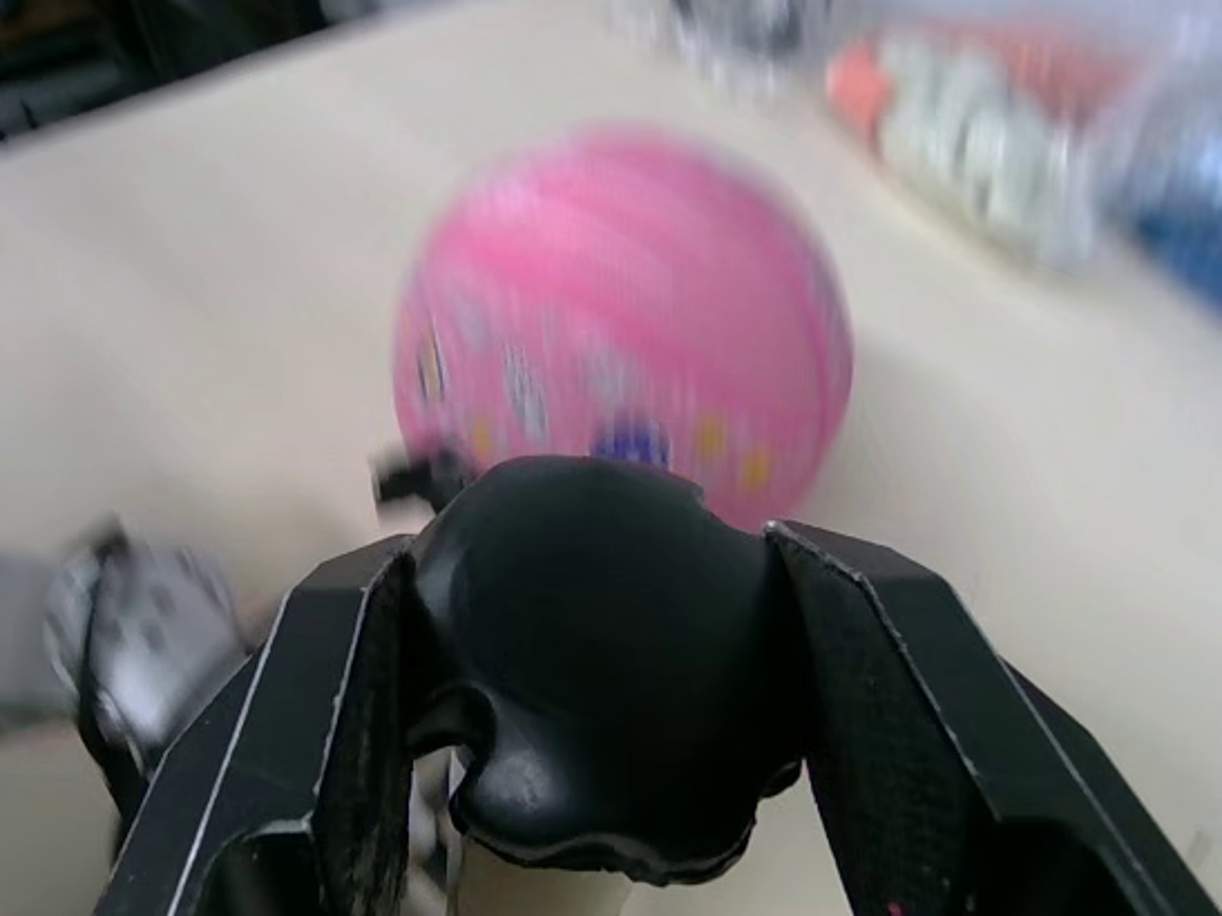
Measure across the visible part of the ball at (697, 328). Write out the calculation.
Actual span: about 17.2 cm
Opposite edges: (417, 265), (852, 364)
Span in the image = sqrt((852 - 417)^2 + (364 - 265)^2) = 446 px
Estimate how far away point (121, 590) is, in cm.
27.7
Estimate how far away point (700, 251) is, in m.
0.288
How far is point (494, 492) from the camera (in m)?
0.091
